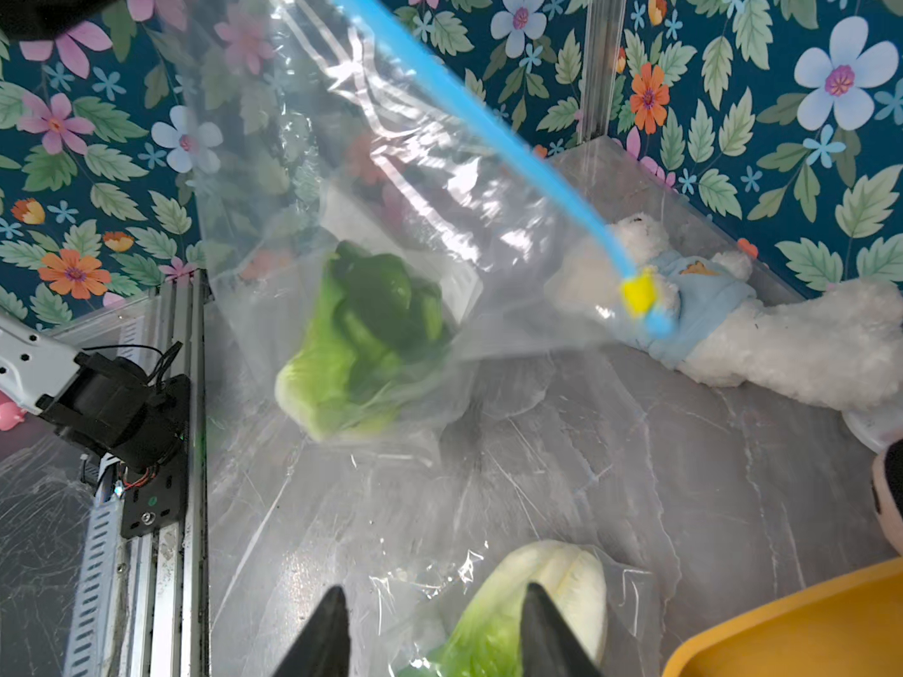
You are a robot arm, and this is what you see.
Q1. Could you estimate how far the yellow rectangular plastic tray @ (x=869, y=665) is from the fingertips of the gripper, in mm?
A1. 411

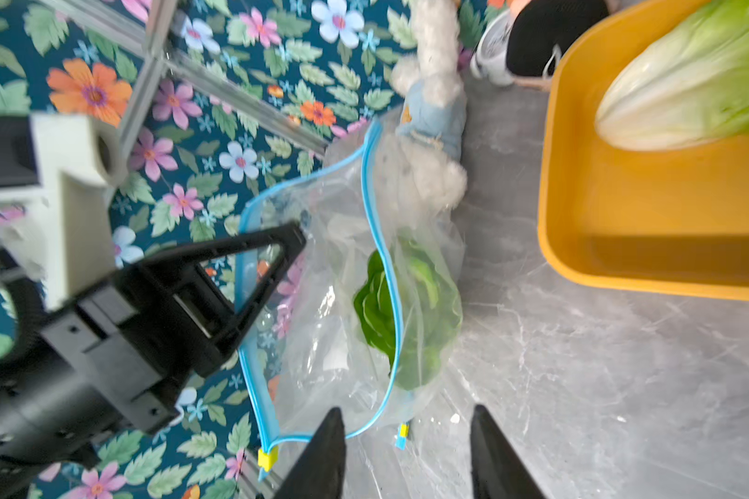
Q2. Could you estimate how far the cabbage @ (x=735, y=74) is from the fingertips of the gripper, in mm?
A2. 303

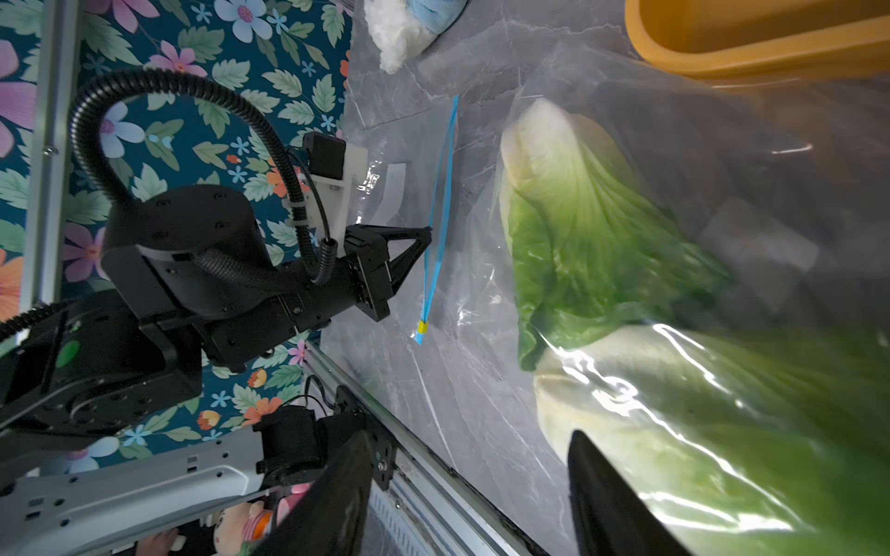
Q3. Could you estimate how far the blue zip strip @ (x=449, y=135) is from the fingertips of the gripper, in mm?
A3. 369

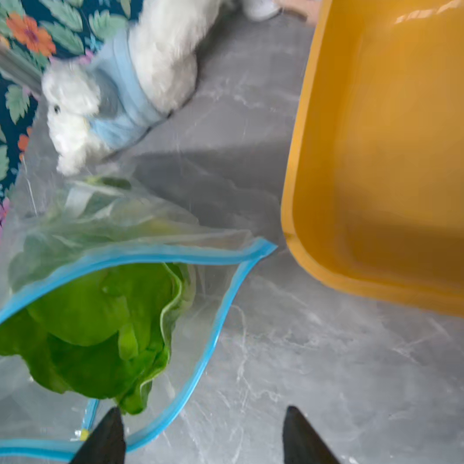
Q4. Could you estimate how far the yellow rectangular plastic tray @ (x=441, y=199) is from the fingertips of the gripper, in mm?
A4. 223

